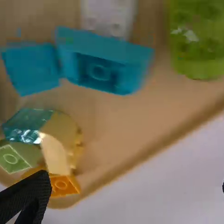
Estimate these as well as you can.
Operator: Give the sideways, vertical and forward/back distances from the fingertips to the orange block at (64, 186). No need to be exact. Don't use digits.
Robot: Eight centimetres left, eight centimetres down, seven centimetres forward
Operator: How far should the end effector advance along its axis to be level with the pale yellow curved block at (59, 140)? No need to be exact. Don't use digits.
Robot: Five centimetres
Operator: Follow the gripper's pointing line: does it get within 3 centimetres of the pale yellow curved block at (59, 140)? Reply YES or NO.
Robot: NO
